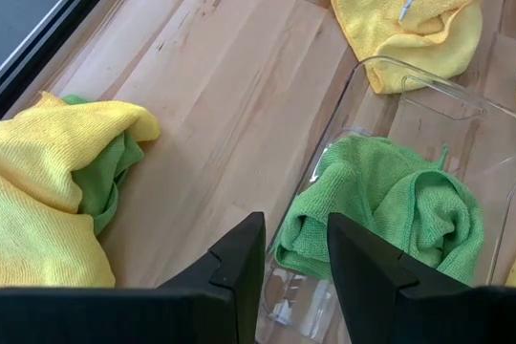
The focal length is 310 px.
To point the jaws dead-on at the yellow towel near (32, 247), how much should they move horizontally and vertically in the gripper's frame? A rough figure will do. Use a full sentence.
For the TCP to aim directly at the yellow towel near (32, 247), the required in-plane correction is 20 centimetres left and 8 centimetres down.
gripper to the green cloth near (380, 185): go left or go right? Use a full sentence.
With respect to the fingers, the green cloth near (380, 185) is located on the right.
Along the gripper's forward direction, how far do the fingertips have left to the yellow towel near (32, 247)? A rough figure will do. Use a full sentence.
The approach depth from the fingertips to the yellow towel near (32, 247) is about 11 centimetres.
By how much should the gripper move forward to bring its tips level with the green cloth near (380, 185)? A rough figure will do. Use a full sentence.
For the fingertips to be even with the green cloth near (380, 185), the arm must advance 16 centimetres.
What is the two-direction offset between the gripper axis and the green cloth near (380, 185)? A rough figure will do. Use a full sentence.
The sideways and vertical offset from the gripper's axis to the green cloth near (380, 185) is 9 centimetres right and 5 centimetres down.
